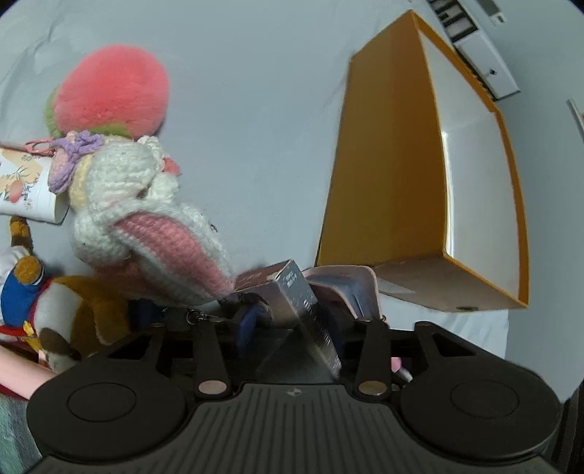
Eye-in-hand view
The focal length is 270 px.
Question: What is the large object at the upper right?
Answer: It is an open cardboard box with a white inside.

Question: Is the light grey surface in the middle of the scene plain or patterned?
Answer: It is plain, with no printed pattern.

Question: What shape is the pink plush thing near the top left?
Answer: It is roundish, like a soft ball.

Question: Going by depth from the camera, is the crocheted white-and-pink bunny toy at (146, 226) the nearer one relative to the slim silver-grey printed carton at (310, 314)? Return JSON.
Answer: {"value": true}

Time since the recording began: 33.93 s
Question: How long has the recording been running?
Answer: It has been running for 33.93 s.

